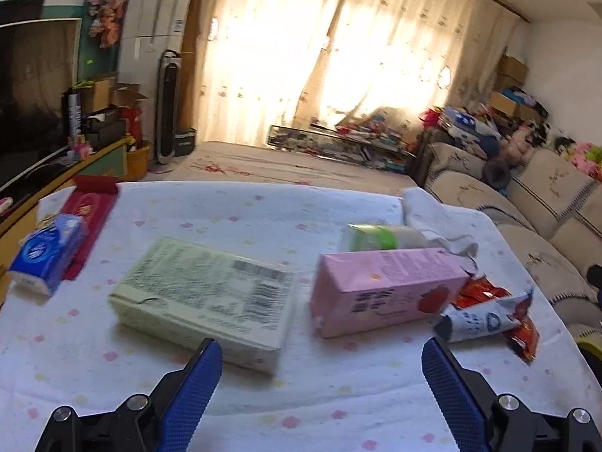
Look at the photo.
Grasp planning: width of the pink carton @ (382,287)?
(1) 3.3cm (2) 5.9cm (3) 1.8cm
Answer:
2
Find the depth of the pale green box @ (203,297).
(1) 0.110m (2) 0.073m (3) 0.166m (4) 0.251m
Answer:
3
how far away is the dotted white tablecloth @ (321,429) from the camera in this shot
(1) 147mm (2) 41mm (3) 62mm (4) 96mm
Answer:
1
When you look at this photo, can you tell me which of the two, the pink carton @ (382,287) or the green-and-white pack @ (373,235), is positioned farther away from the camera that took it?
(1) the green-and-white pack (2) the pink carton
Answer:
1
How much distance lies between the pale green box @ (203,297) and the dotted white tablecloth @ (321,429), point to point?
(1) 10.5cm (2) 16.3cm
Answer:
1
